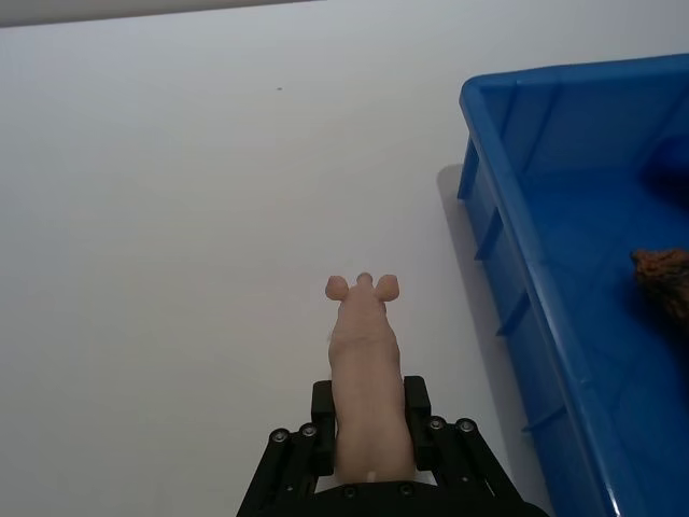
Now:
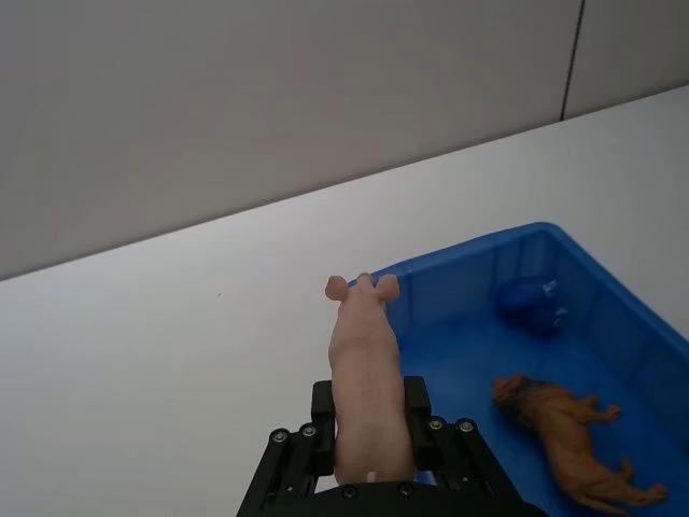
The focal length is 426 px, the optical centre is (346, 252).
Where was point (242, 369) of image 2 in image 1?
[295, 178]
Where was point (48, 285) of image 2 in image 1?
[70, 41]
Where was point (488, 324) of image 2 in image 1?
[625, 190]
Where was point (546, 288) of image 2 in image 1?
out of view
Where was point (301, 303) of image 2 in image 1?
[379, 119]
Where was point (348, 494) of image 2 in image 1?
on the gripper
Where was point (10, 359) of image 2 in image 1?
[18, 111]
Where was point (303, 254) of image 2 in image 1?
[387, 64]
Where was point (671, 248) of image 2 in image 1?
out of view
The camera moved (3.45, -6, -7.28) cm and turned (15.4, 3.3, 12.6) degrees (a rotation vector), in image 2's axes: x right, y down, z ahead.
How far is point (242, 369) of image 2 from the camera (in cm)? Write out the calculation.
In image 1: (295, 178)
Lens distortion: small
Without the rotation = (295, 178) rotated by (-15.4, -3.3, -12.6) degrees = (268, 308)
Disparity in y = 308 - 369 = -61 px
Pixels from centre = 308 - 252 = 56 px
Depth = (focal length × move down - pixels from centre × move ahead) / disparity = (426 × (-6) - 56 × (-7.28)) / (-61) = (-2556 - (-407.68)) / (-61) = -2148.32 / (-61) = 35.2 cm
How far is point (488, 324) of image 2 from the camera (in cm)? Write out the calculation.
In image 1: (625, 190)
Lens distortion: small
Without the rotation = (625, 190) rotated by (-15.4, -3.3, -12.6) degrees = (579, 251)
Disparity in x = 579 - 488 = 91 px
Pixels from centre = 579 - 346 = 233 px
Depth = (focal length × move right - pixels from centre × move ahead) / disparity = (426 × 3.45 - 233 × (-7.28)) / 91 = (1469.7 - (-1696.24)) / 91 = 3165.94 / 91 = 34.8 cm
